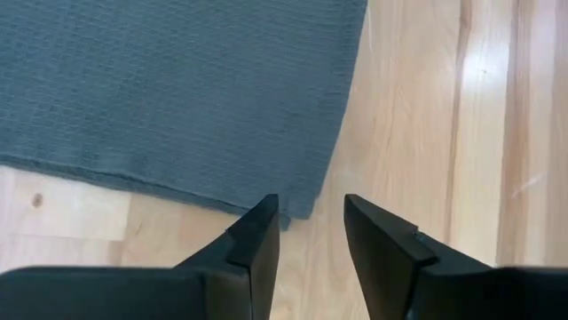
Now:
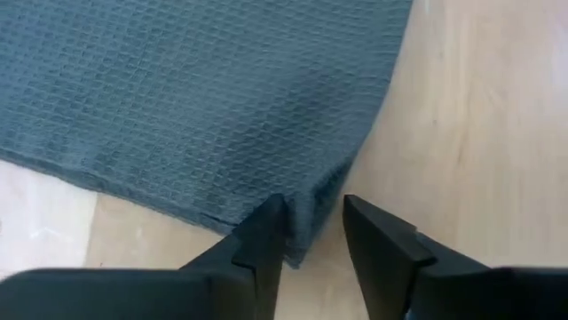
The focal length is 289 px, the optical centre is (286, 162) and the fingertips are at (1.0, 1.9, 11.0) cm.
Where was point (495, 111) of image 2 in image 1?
[407, 117]
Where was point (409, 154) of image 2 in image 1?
[360, 141]
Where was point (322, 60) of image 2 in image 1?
[298, 81]
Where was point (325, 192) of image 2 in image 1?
[313, 181]
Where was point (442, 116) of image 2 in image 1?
[378, 115]
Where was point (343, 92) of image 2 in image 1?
[316, 104]
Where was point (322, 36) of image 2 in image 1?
[297, 61]
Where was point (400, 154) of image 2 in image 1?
[355, 141]
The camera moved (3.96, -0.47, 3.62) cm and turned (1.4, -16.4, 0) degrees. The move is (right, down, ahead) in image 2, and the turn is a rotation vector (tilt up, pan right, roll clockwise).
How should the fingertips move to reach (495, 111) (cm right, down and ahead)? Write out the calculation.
Same point in image 1: (407, 117)
Lens distortion: small, but there's too little parallax to triangulate reliably
Estimated depth ≈ 11.1 cm
Right of the camera ≈ 8.2 cm
Down from the camera ≈ -2.0 cm
From the fingertips = (right, down, depth) - fingertips = (8.2, -2.0, 11.1) - (1.0, 1.9, 11.0) = (7.2, -3.9, 0.1) cm
Between the fingers? no
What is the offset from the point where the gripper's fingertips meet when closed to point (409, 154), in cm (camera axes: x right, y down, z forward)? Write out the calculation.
Same point in image 1: (360, 141)
Lens distortion: small
With the camera's turn undone = (360, 141) rotated by (-1.4, 16.4, 0) degrees = (458, 146)
Parallax in x = 458 - 409 = 49 px
Pixels from centre = 458 - 286 = 172 px
Depth = (focal length × move right - pixels from centre × move ahead) / parallax = (289 × 3.96 - 172 × 3.62) / 49 = (1144.44 - 622.64) / 49 = 521.8 / 49 = 10.6 cm
Right of the camera = (x - centre x) × depth / focal length = (409 - 286) × 10.6 / 289 = 4.5 cm
Down from the camera = (y - centre y) × depth / focal length = (154 - 162) × 10.6 / 289 = -0.3 cm
From the fingertips = (right, down, depth) - fingertips = (4.5, -0.3, 10.6) - (1.0, 1.9, 11.0) = (3.5, -2.2, -0.4) cm
Between the fingers? no
